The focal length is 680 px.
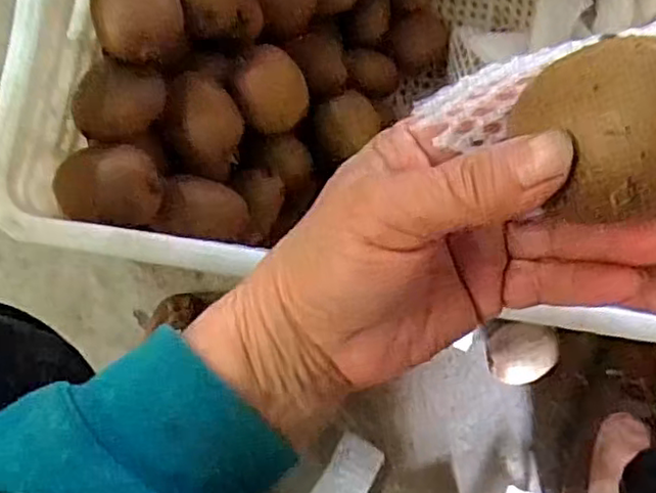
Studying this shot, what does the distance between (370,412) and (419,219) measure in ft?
1.50

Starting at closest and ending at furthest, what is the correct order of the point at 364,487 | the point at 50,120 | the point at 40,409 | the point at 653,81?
the point at 653,81
the point at 40,409
the point at 50,120
the point at 364,487

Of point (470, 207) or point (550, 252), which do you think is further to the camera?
point (550, 252)

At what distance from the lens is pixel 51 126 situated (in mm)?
425

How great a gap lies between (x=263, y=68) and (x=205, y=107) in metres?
0.05

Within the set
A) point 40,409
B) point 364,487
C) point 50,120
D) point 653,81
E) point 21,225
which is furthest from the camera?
point 364,487

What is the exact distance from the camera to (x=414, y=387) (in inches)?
25.12

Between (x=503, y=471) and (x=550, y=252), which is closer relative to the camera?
(x=550, y=252)

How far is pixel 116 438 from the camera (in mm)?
224

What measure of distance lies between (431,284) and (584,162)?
77mm

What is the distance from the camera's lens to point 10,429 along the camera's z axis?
8.77 inches

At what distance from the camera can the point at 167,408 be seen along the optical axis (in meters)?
0.23

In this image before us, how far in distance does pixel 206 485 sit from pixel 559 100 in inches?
6.44

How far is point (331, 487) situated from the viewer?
61.8 centimetres

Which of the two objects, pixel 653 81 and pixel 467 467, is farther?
pixel 467 467

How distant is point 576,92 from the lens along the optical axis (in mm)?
189

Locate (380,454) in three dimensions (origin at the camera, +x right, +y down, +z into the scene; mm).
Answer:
(49, 193, 630)

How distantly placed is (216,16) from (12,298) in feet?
1.12

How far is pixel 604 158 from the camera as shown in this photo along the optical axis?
0.610ft

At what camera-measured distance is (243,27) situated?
1.655 feet

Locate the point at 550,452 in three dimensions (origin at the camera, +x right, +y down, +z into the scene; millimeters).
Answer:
(213, 198, 650)

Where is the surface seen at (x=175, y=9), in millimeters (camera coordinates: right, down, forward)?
(-97, -151, 431)

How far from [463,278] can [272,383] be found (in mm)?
83
